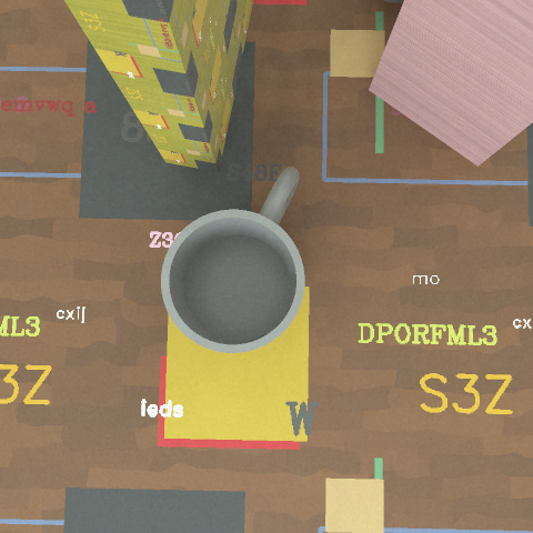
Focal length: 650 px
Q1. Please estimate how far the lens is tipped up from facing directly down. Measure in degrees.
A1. 6

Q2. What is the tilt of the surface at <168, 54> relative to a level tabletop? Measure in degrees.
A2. 90

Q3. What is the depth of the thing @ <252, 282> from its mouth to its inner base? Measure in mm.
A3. 57

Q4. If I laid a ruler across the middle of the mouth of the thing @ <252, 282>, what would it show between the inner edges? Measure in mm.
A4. 66

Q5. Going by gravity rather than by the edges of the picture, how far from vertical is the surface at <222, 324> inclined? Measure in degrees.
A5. 90

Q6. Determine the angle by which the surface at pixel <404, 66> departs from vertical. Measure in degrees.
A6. 0

